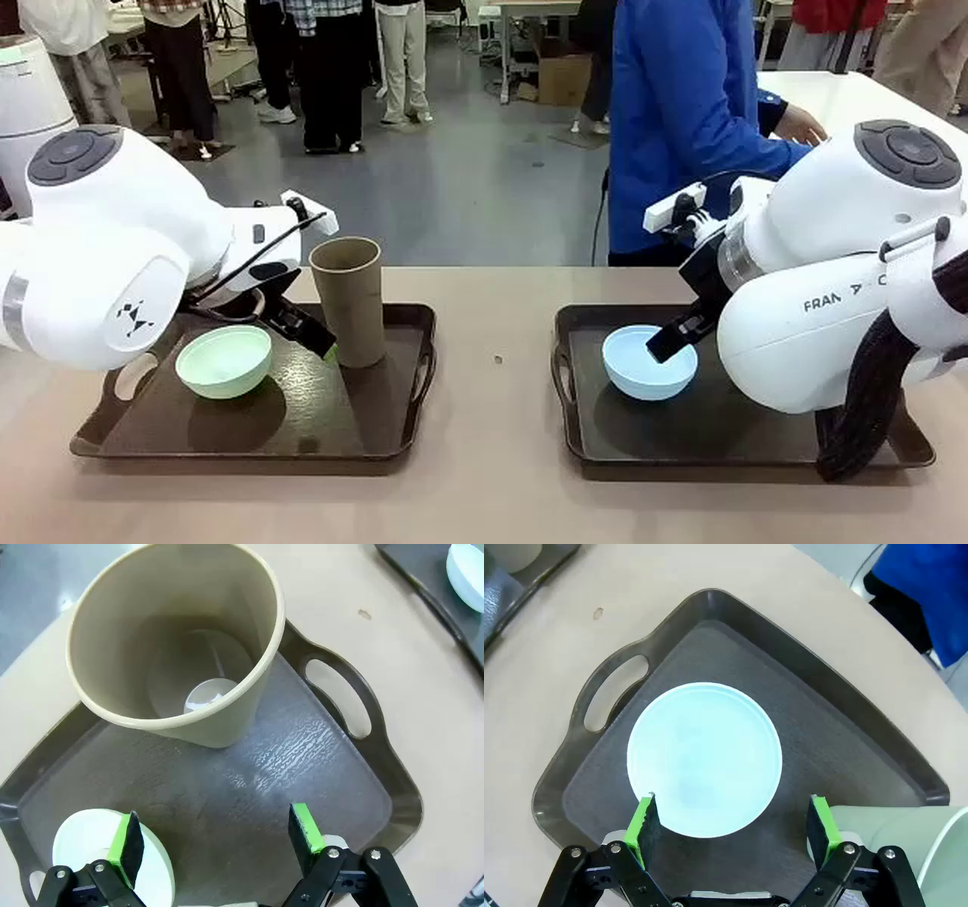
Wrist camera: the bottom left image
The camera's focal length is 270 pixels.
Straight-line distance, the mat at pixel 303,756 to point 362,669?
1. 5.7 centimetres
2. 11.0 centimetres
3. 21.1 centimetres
2
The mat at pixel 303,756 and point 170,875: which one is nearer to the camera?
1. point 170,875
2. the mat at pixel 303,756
1
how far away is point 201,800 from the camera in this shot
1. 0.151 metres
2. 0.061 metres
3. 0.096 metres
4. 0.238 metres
4
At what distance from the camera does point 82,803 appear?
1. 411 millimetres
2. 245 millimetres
2
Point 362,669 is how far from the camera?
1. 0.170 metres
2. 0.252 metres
2
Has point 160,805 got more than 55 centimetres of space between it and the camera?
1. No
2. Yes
1
